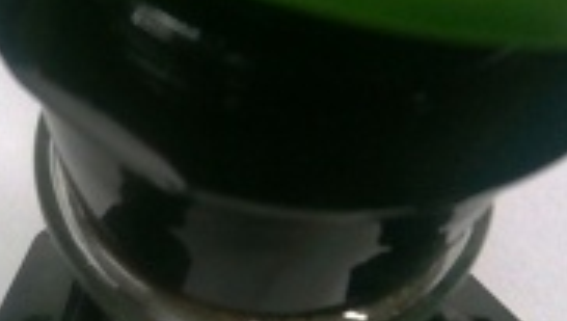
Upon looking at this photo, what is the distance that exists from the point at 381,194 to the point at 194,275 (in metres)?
0.018

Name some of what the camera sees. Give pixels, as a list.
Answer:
- glass jar (241, 247)

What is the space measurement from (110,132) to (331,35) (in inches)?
0.61

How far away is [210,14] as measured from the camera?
42 millimetres

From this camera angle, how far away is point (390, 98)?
0.046m

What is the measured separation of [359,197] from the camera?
4.6cm

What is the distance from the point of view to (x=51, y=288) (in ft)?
0.241

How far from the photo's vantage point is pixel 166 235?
5.2 cm

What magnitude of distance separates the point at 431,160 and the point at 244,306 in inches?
0.86

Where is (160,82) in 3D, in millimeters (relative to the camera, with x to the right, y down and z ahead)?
(-8, -5, 44)

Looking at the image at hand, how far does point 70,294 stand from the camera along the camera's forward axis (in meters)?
0.073

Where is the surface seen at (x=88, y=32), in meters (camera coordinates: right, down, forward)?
(-0.013, -0.008, 0.044)

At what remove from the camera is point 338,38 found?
0.142ft

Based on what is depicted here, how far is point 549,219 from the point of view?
0.158 m

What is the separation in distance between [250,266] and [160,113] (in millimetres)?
16
